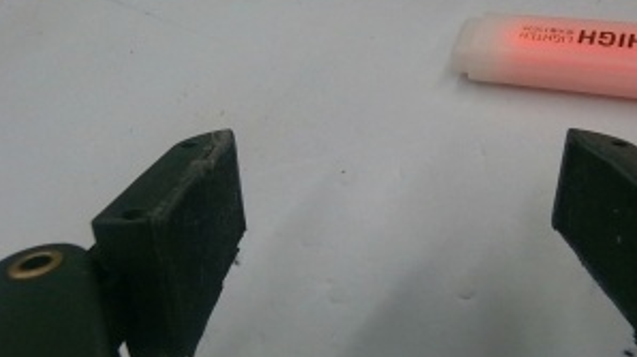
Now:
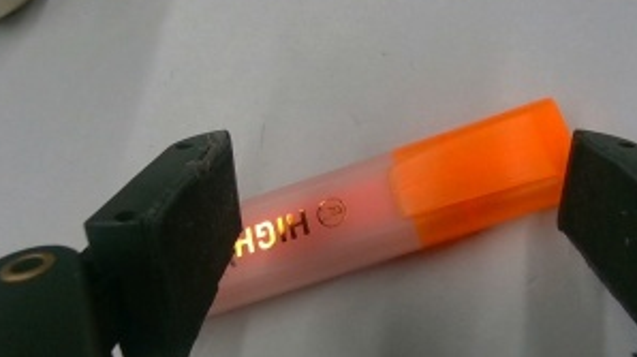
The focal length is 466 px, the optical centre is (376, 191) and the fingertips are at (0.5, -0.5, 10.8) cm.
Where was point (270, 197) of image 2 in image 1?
[619, 23]
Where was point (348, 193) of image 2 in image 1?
out of view
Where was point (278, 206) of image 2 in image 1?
[625, 27]
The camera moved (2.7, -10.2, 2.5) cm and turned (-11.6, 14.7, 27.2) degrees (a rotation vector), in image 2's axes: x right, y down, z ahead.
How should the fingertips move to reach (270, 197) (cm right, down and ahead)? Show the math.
In image 1: (619, 23)
Lens distortion: small
With the camera's turn undone = (619, 23) rotated by (11.6, -14.7, -27.2) degrees = (379, -146)
Shift in y = -146 - 197 = -343 px
Pixels from centre = -146 - 191 = -337 px
Depth = (focal length * move down - pixels from centre * move ahead) / shift = (466 * (-10.2) - (-337) * 2.5) / (-343) = (-4753.2 - (-842.5)) / (-343) = -3910.7 / (-343) = 11.4 cm
Right of the camera = (x - centre x) * depth / focal length = (270 - 376) * 11.4 / 466 = -2.6 cm
Down from the camera = (y - centre y) * depth / focal length = (197 - 191) * 11.4 / 466 = 0.1 cm
Offset = (right, down, depth) - fingertips = (-2.6, 0.1, 11.4) - (0.5, -0.5, 10.8) = (-3.1, 0.6, 0.6) cm
Would closing now pinch that exact spot? maybe
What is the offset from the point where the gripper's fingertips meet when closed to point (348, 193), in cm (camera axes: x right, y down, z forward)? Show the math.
In image 1: out of view, so can't triangulate
Depth: about 11.2 cm
Right of the camera = (x - centre x) * depth / focal length = (348 - 376) * 11.2 / 466 = -0.7 cm
Down from the camera = (y - centre y) * depth / focal length = (193 - 191) * 11.2 / 466 = 0.0 cm
Offset = (right, down, depth) - fingertips = (-0.7, 0.0, 11.2) - (0.5, -0.5, 10.8) = (-1.2, 0.5, 0.4) cm
Would closing now pinch that exact spot? yes
